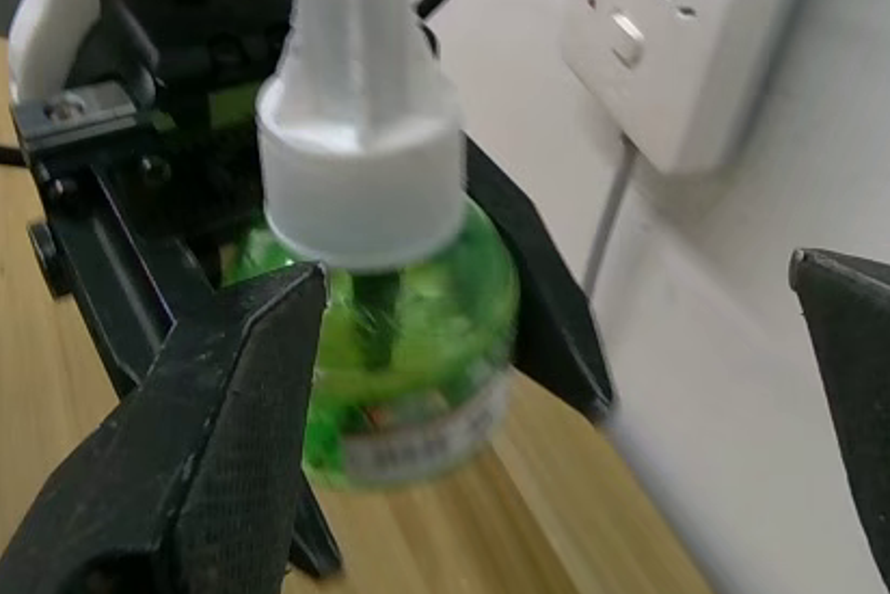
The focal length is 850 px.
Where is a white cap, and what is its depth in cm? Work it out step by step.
Pixel: (359, 124)
Edges: (258, 104), (449, 85)
Size in the image = √((449 − 258)² + (104 − 85)²) = 192 px
True size ≈ 2.6 cm
Depth = focal length × true size / size in the image = 850 × 2.6 / 192 = 11.5 cm
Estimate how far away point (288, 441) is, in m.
0.09
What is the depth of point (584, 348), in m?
0.14
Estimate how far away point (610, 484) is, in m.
0.43
